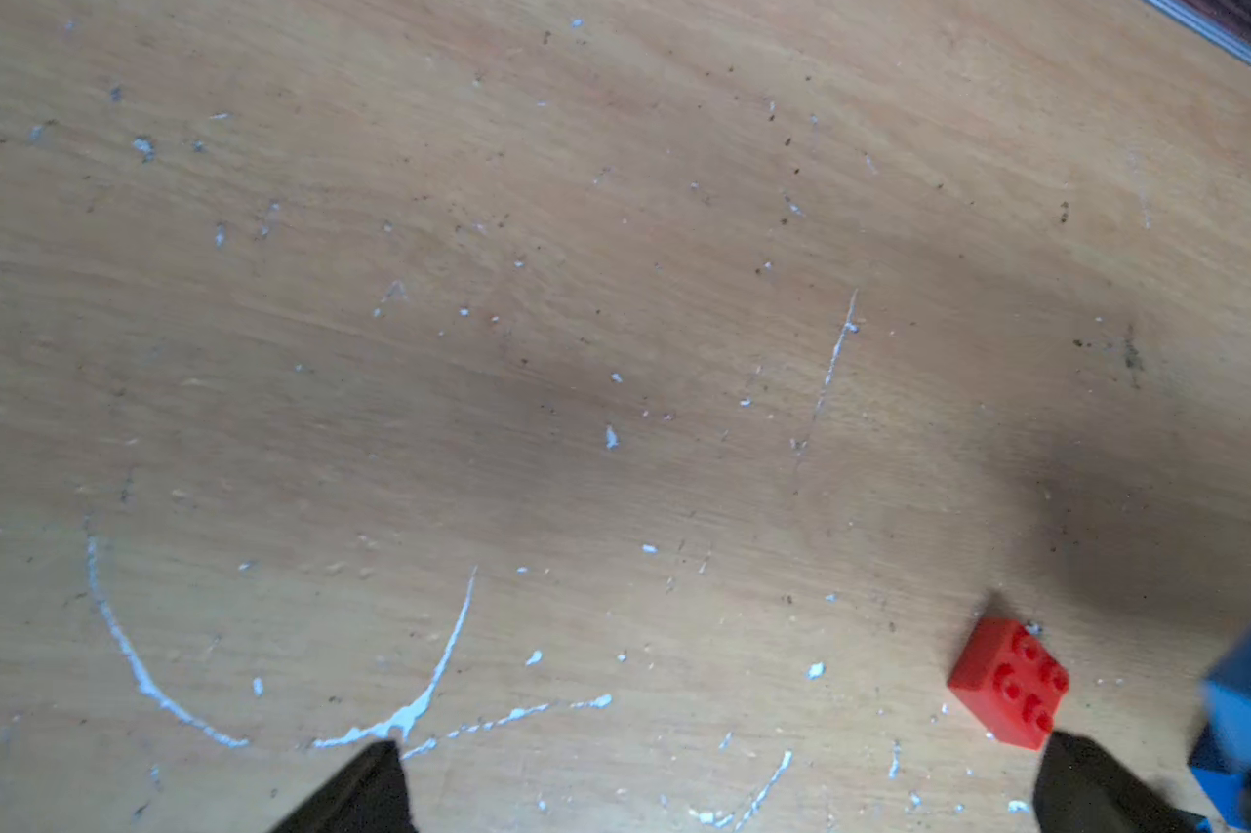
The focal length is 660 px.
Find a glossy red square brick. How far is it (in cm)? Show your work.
Pixel: (1008, 681)
Edge pixels: (987, 728), (1033, 637)
Size in pixels = √((1033 − 987)² + (728 − 637)²) = 102 px
True size ≈ 3.7 cm
Distance = focal length × true size / size in pixels = 660 × 3.7 / 102 = 23.9 cm
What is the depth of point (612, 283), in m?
0.25
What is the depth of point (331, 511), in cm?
19.7
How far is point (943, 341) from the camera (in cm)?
29.7
